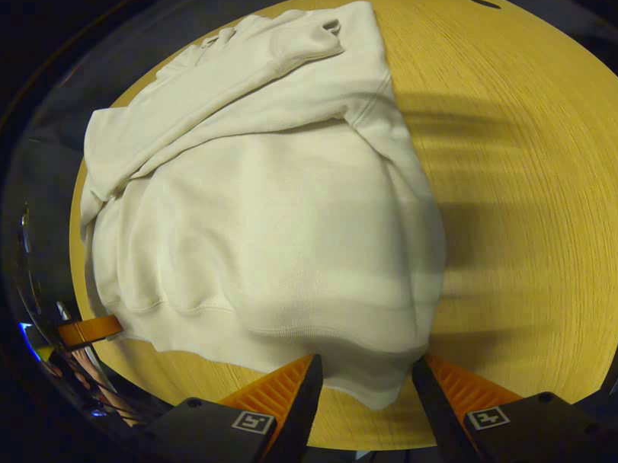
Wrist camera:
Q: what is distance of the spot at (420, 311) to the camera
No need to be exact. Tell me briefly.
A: Seen from the camera, the spot at (420, 311) lies at a depth of 4 inches.
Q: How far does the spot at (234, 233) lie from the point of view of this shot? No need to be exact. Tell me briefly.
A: Seen from the camera, the spot at (234, 233) lies at a depth of 6 inches.
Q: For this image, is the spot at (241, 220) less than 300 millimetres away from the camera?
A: Yes
